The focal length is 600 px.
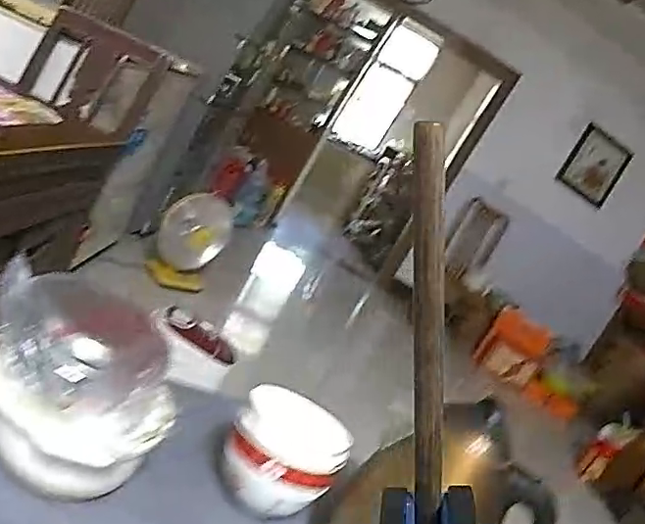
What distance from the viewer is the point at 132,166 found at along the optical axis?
2.326 metres

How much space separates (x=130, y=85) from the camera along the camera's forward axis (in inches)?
58.98

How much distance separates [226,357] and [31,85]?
1013 millimetres

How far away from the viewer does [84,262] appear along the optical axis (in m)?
2.334

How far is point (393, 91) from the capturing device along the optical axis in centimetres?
471.7

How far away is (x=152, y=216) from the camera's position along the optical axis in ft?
9.632

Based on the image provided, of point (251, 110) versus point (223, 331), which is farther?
point (251, 110)

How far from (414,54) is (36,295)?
4608 millimetres

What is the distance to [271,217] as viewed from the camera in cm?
442.2

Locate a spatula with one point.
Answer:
(429, 304)

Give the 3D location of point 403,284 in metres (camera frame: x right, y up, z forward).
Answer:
(0.634, -0.176, 4.711)

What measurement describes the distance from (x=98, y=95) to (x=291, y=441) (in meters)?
1.243

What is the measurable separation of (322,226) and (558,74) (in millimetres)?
2272

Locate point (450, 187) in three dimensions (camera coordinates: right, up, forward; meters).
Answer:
(0.979, 0.591, 4.599)

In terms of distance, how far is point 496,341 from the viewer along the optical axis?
4.135 m

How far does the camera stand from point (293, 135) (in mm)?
4523

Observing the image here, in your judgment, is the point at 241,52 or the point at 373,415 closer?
the point at 373,415

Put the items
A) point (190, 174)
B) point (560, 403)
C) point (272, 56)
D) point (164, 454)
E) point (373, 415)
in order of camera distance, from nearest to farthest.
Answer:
point (164, 454) < point (373, 415) < point (190, 174) < point (272, 56) < point (560, 403)
